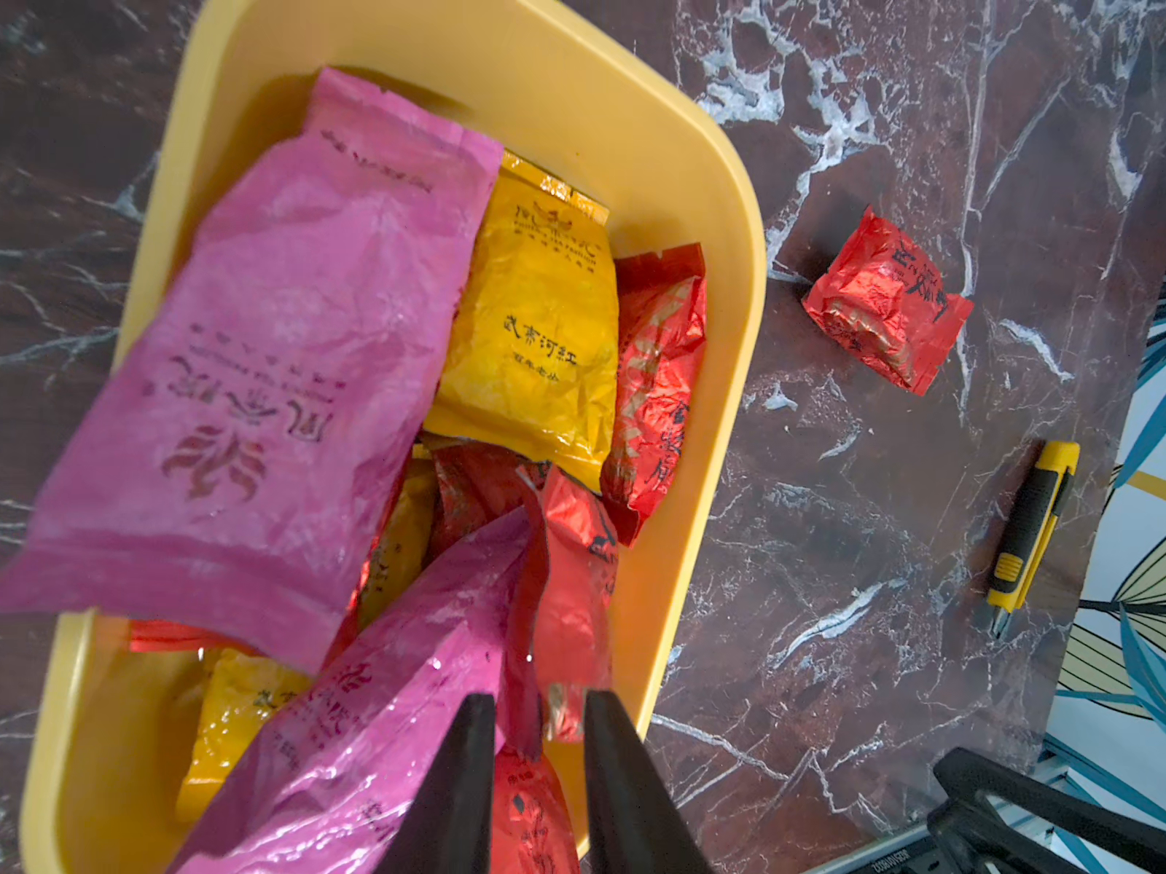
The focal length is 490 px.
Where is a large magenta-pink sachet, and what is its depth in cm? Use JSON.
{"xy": [216, 493], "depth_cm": 8.7}
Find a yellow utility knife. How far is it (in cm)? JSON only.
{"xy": [1032, 523], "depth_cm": 38.0}
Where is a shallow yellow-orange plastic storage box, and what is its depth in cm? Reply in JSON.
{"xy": [512, 68], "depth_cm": 13.7}
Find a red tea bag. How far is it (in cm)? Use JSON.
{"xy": [882, 304], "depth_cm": 24.8}
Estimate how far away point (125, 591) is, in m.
0.081
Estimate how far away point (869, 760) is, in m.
0.361
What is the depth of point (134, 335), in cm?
9.8
